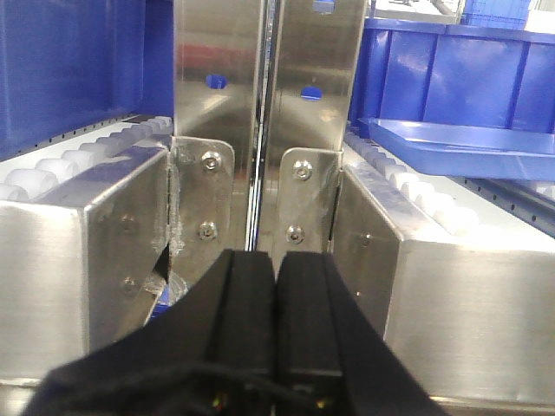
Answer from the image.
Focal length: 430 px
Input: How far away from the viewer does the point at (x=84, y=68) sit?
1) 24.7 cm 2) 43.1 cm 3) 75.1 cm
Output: 2
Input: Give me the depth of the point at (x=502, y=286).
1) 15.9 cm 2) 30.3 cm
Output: 1
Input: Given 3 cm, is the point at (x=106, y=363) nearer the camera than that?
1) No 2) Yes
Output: 1
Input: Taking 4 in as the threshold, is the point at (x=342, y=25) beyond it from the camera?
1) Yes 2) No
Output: 1
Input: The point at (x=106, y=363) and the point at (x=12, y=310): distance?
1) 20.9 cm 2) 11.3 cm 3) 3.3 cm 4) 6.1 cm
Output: 2
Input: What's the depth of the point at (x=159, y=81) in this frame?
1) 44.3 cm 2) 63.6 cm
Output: 2
